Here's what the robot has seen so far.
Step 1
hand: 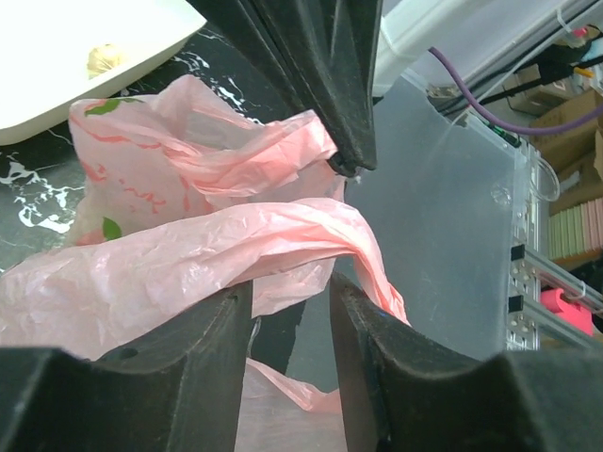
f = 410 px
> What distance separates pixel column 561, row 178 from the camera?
2442 mm
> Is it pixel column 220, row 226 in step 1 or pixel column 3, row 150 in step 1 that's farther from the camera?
pixel column 3, row 150 in step 1
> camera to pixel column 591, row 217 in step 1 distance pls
2125 mm
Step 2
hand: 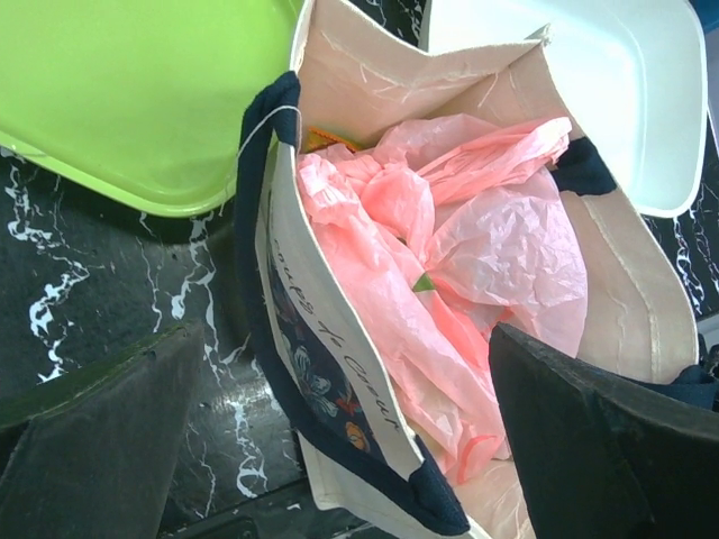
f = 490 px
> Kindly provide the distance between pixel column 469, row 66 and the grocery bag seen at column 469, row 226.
88 mm
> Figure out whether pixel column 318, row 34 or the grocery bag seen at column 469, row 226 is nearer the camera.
pixel column 318, row 34
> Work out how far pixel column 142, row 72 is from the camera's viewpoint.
426 mm
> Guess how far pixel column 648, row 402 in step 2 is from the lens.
87 mm
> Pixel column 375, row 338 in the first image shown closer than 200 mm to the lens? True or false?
true
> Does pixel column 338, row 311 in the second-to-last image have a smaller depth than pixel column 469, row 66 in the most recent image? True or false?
true
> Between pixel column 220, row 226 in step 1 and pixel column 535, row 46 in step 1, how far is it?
773 mm
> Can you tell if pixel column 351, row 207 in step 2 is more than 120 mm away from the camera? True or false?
true
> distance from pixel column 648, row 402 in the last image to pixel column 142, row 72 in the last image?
463 mm
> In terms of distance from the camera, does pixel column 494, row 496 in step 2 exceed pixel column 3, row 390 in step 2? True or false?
false
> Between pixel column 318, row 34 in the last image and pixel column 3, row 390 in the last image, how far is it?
359 mm
